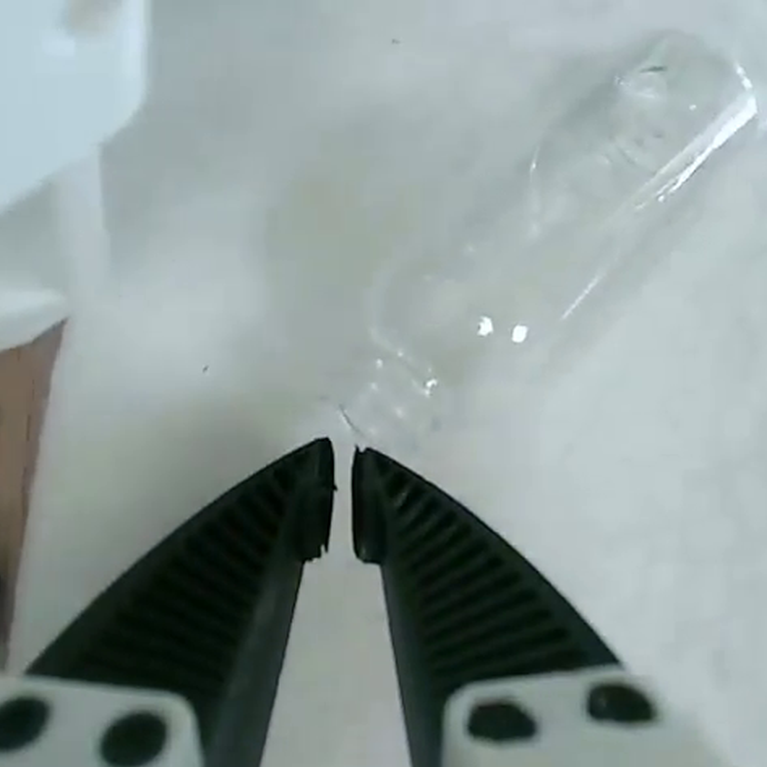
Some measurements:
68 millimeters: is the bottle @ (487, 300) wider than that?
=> No
